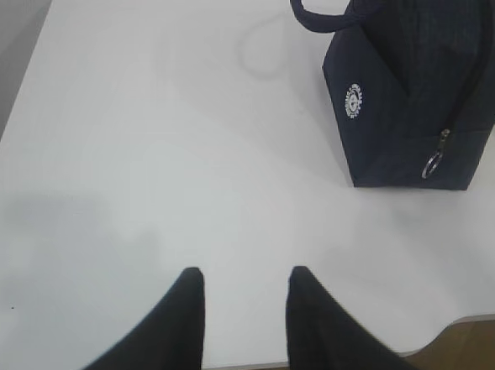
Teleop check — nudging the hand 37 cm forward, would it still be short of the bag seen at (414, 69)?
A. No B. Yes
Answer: A
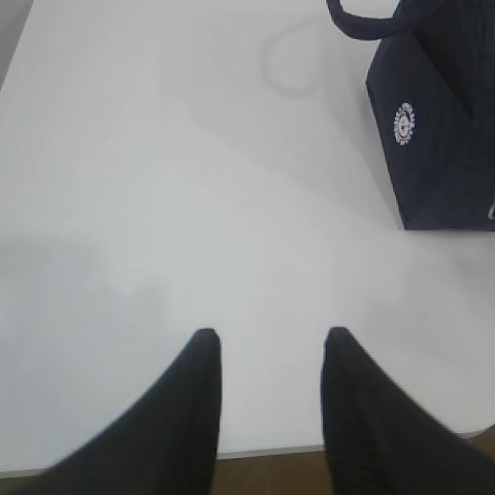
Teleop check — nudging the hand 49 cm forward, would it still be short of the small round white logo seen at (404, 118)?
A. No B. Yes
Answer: A
